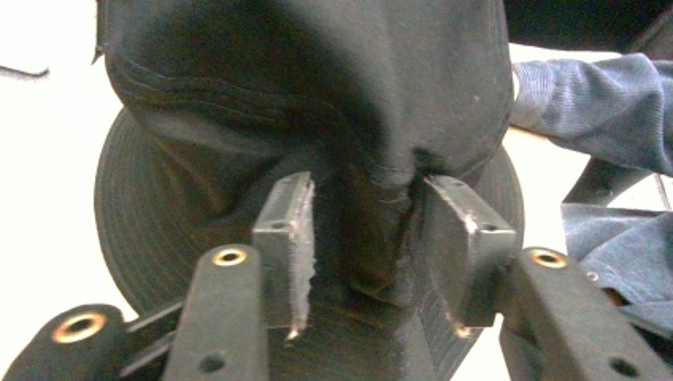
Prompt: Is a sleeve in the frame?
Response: yep

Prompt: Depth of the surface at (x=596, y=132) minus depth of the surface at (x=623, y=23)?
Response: -839 mm

